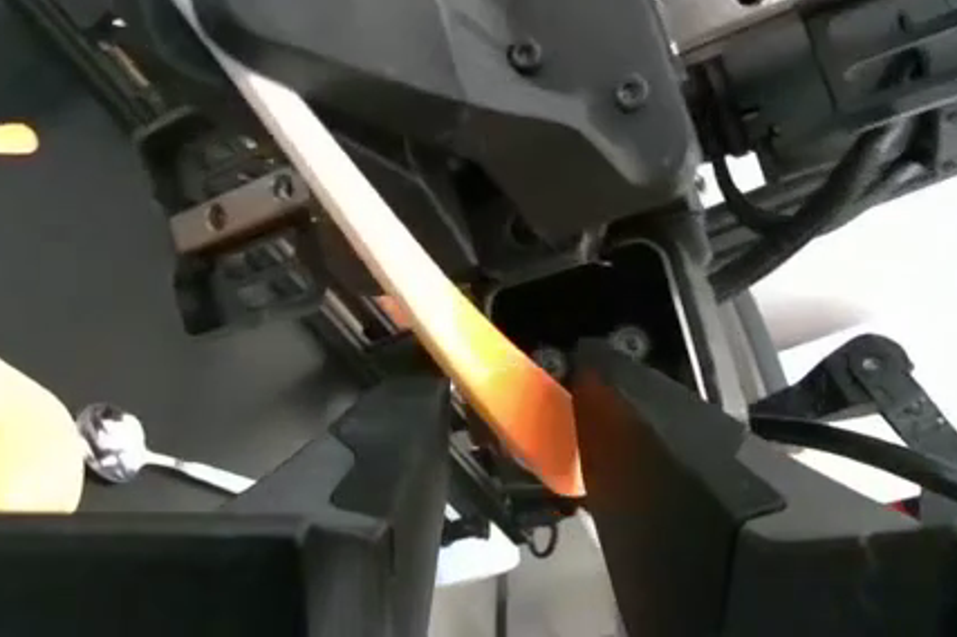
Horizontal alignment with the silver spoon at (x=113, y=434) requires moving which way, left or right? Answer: left
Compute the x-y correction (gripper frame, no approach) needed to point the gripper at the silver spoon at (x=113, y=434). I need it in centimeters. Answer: left by 18.3; down by 16.8
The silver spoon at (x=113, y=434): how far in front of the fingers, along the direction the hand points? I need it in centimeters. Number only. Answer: 22.3
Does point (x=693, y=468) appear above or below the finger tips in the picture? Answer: below
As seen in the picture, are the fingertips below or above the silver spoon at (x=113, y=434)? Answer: above
